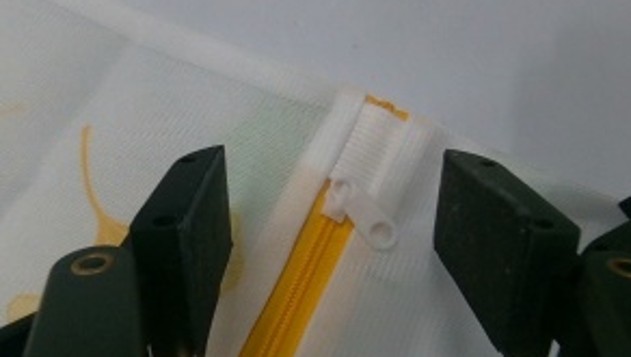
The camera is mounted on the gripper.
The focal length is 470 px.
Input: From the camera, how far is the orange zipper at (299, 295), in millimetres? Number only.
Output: 111
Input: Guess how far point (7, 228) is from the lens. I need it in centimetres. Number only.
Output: 11.1
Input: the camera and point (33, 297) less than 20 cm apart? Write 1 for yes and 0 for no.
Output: 1
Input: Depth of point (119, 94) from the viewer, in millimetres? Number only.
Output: 131
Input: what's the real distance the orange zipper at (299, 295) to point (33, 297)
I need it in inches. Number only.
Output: 2.4
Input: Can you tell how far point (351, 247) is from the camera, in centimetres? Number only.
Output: 11.8
